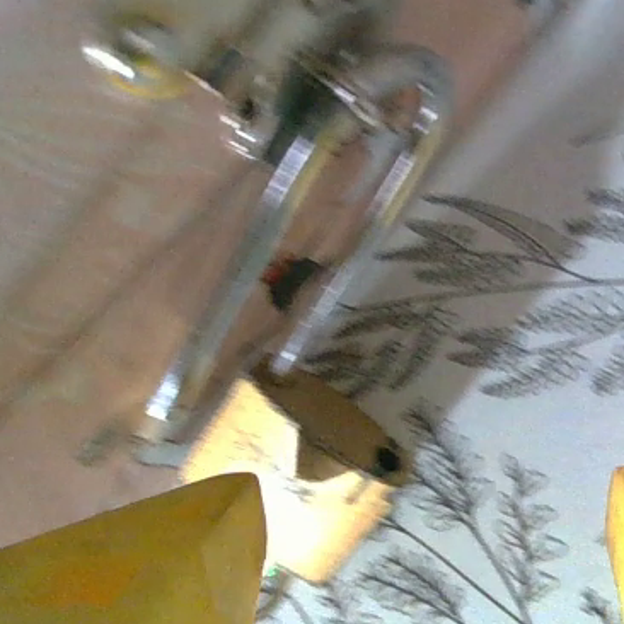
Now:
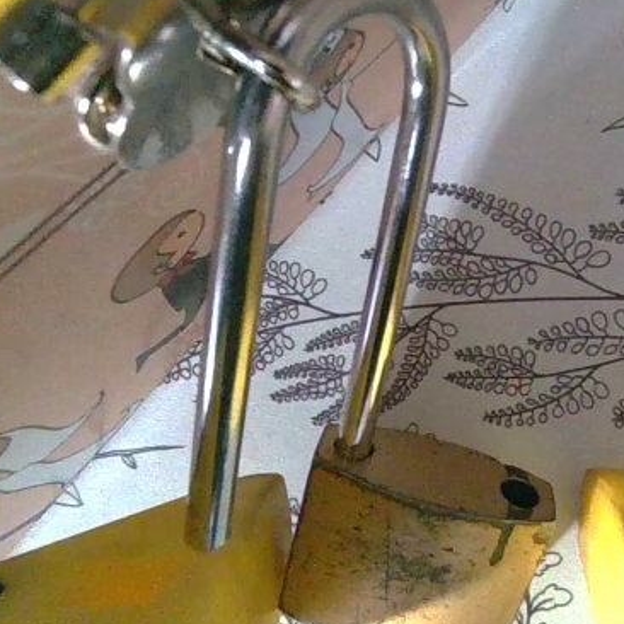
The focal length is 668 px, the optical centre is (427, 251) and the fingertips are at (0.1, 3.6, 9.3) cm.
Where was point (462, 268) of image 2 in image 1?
[460, 265]
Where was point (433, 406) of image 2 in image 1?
[440, 382]
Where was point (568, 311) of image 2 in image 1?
[550, 296]
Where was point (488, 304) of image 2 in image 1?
[482, 294]
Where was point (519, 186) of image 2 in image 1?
[507, 195]
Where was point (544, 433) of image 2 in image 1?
[535, 403]
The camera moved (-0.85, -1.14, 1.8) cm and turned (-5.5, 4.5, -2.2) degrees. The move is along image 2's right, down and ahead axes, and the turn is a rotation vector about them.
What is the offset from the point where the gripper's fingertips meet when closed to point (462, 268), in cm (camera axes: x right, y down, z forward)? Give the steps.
In image 1: (460, 265)
Lens distortion: small
Without the rotation = (460, 265) rotated by (5.5, -4.5, 2.2) degrees = (408, 201)
Parallax in y = 201 - 268 = -67 px
Pixels from centre = 201 - 251 = -50 px
Depth = (focal length · move down - pixels from centre · move ahead) / parallax = (668 · (-1.14) - (-50) · 1.8) / (-67) = (-761.52 - (-90)) / (-67) = -671.52 / (-67) = 10.0 cm
Right of the camera = (x - centre x) · depth / focal length = (462 - 427) · 10.0 / 668 = 0.5 cm
Down from the camera = (y - centre y) · depth / focal length = (268 - 251) · 10.0 / 668 = 0.3 cm
Offset = (right, down, depth) - fingertips = (0.5, 0.3, 10.0) - (0.1, 3.6, 9.3) = (0.4, -3.3, 0.7) cm
Between the fingers? no
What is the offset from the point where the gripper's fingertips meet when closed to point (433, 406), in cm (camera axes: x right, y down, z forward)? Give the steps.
In image 1: (440, 382)
Lens distortion: small
Without the rotation = (440, 382) rotated by (5.5, -4.5, 2.2) degrees = (384, 316)
Parallax in y = 316 - 406 = -90 px
Pixels from centre = 316 - 251 = 65 px
Depth = (focal length · move down - pixels from centre · move ahead) / parallax = (668 · (-1.14) - 65 · 1.8) / (-90) = (-761.52 - 117) / (-90) = -878.52 / (-90) = 9.8 cm
Right of the camera = (x - centre x) · depth / focal length = (433 - 427) · 9.8 / 668 = 0.1 cm
Down from the camera = (y - centre y) · depth / focal length = (406 - 251) · 9.8 / 668 = 2.3 cm
Offset = (right, down, depth) - fingertips = (0.1, 2.3, 9.8) - (0.1, 3.6, 9.3) = (0.0, -1.3, 0.5) cm
Between the fingers? maybe
